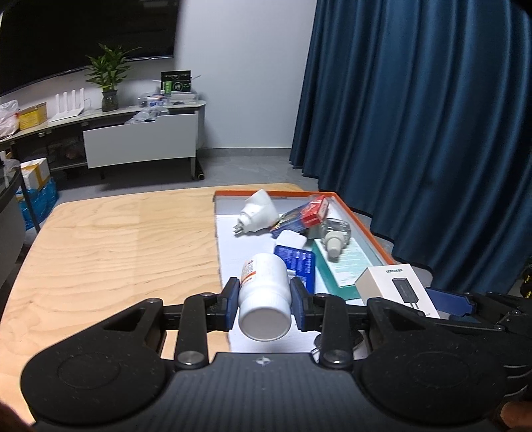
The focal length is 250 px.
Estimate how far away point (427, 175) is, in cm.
83.8
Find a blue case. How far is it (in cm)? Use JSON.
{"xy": [298, 263], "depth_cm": 31.1}
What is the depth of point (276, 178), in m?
1.560
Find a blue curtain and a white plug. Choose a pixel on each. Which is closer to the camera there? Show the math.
Blue curtain: at (432, 133), depth ≈ 78.0 cm
White plug: at (258, 213), depth ≈ 38.4 cm
Compare the depths: 38.4 < 78.0
Answer: white plug
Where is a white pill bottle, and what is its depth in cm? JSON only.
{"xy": [264, 296], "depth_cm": 12.8}
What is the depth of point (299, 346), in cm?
24.5
